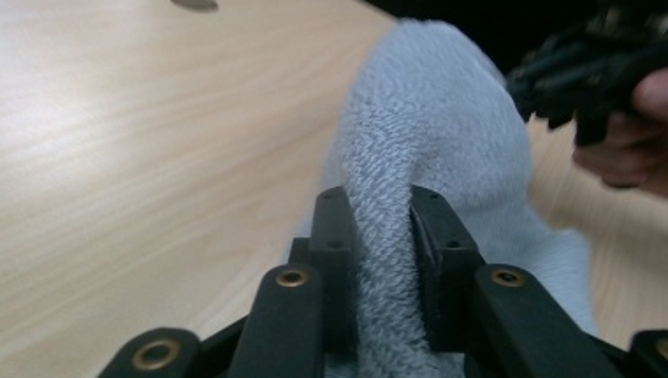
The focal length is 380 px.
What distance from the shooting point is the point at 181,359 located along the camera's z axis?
2.16 inches

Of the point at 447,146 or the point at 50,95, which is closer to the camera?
the point at 447,146

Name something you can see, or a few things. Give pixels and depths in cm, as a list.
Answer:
- towel [433, 115]: 13.8 cm

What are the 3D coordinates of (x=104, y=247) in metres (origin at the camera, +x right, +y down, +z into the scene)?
(-0.112, 0.028, 0.187)

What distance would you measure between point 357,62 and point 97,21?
0.245 metres

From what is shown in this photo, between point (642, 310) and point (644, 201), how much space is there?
15.6 cm

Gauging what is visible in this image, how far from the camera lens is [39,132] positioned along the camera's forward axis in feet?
0.745

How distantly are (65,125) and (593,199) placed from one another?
0.417m

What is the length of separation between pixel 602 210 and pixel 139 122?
381mm

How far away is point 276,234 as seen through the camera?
221 millimetres

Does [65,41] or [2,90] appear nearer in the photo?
[2,90]

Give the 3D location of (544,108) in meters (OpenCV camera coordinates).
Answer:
(0.115, -0.044, 0.206)

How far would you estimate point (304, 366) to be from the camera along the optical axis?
5.0 cm

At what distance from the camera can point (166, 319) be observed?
17.0cm

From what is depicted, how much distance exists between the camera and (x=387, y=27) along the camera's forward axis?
52.3cm

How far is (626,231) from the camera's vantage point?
32.0 centimetres

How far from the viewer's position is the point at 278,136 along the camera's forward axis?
0.939ft

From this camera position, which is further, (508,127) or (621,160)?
(621,160)
